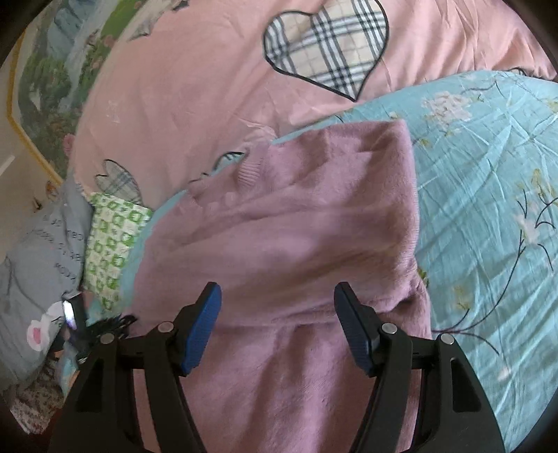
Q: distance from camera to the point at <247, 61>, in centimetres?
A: 23.7 centimetres.
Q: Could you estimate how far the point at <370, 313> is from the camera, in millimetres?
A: 82 millimetres.
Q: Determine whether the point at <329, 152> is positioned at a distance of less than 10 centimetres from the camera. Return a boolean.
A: False
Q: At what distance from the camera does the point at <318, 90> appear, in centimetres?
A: 26.7 centimetres.
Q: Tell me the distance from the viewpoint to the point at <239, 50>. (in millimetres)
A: 223 millimetres.
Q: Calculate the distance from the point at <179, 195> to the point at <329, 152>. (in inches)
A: 13.9 inches.
